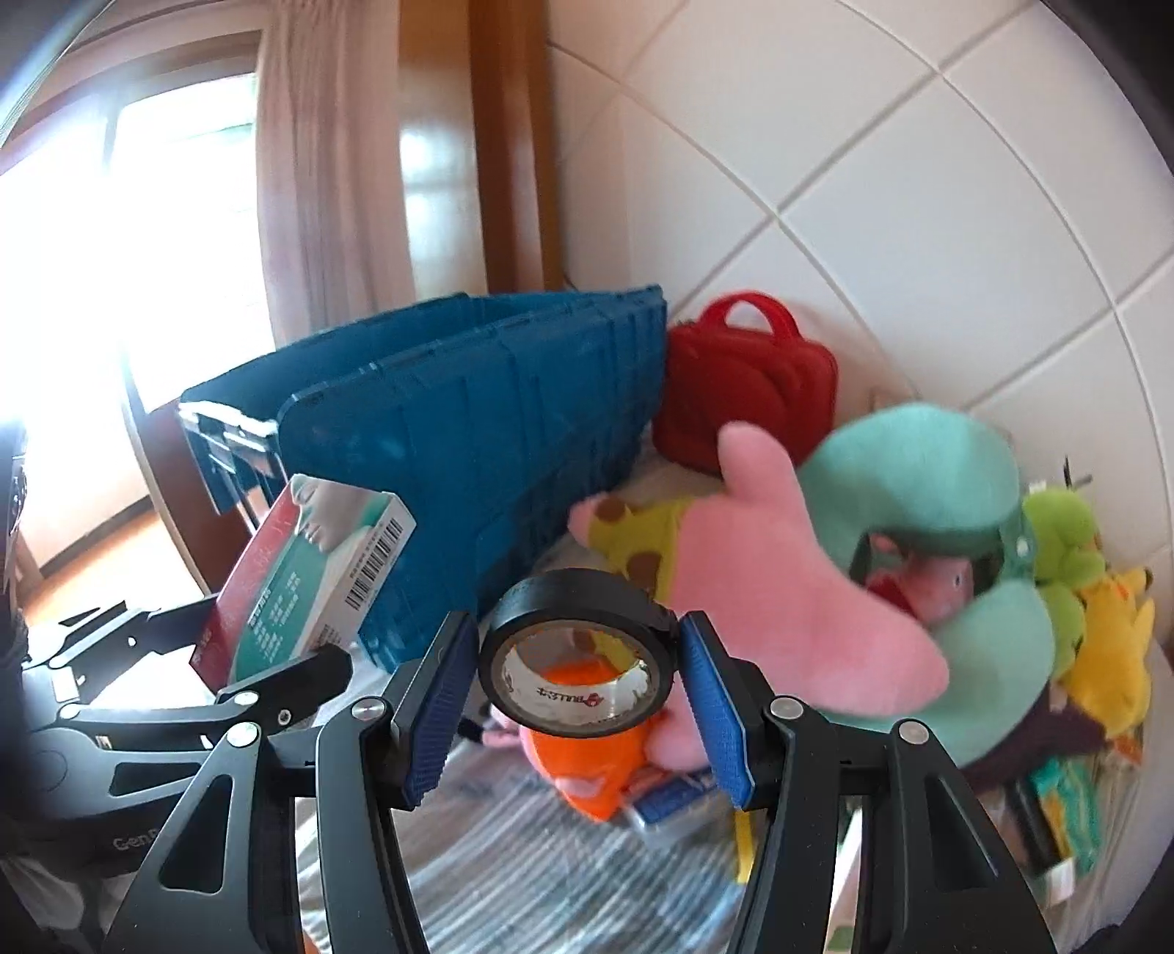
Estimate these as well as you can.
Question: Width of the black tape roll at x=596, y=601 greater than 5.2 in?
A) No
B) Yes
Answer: A

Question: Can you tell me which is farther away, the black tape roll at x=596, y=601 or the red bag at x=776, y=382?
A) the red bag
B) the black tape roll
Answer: A

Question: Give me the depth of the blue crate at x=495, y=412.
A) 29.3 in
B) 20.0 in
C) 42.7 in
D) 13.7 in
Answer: D

